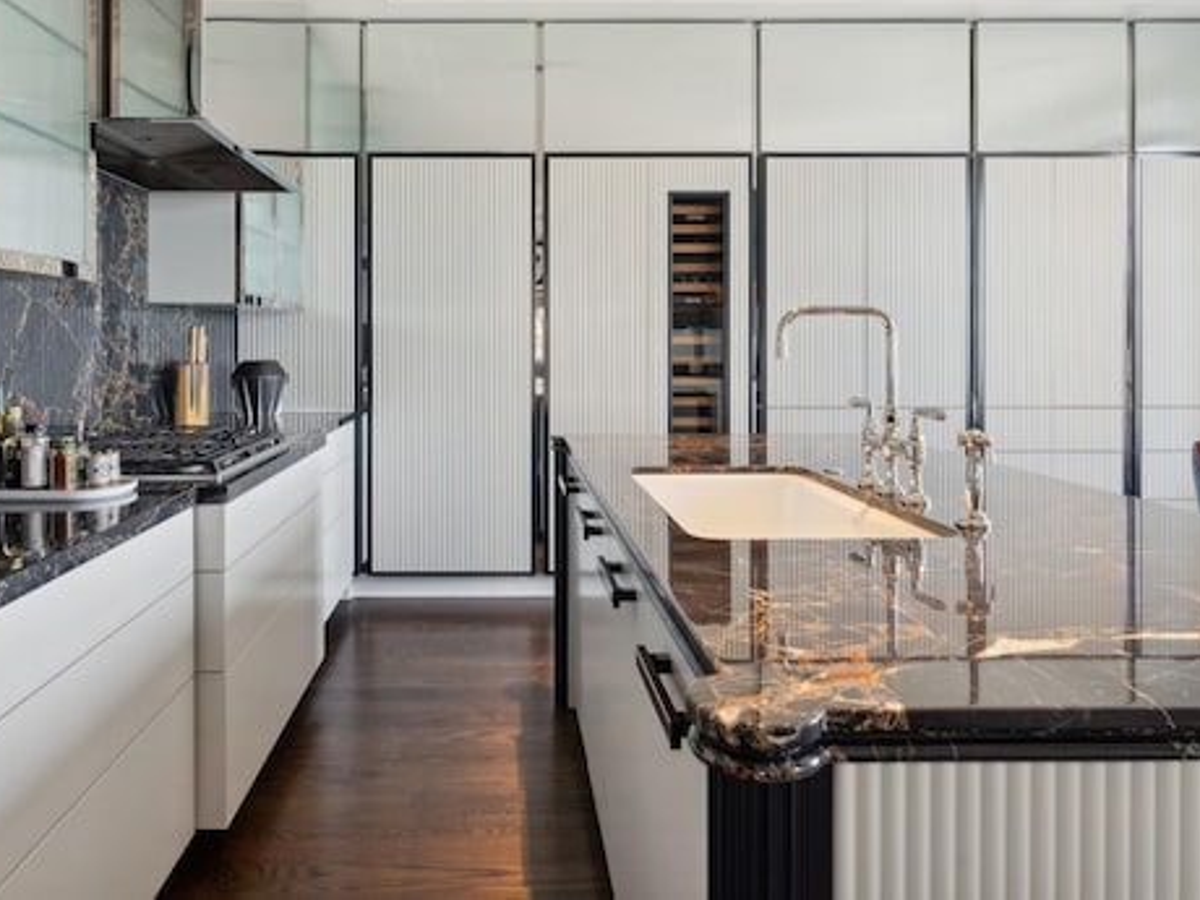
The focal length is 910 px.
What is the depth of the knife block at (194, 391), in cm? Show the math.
Edges: (192, 361), (192, 429)
Physical size: about 24.4 cm
Size in the image = 429 - 361 = 68 px
Depth = focal length * physical size / size in the image = 910 * 24.4 / 68 = 326.5 cm
